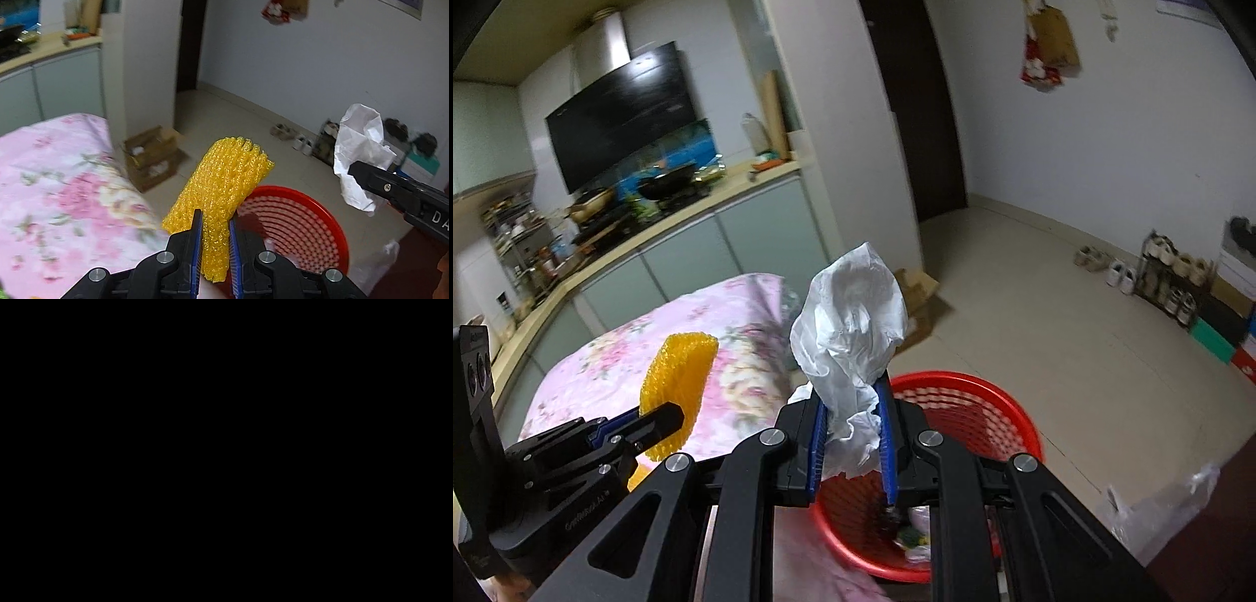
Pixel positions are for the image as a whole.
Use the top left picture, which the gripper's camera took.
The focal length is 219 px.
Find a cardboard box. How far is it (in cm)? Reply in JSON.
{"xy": [153, 154], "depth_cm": 107.3}
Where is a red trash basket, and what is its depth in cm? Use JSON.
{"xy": [301, 211], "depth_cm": 34.4}
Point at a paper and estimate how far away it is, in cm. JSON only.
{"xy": [365, 154], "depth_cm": 13.2}
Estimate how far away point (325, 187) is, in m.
1.383
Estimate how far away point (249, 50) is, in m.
1.882
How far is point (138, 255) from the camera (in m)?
0.202
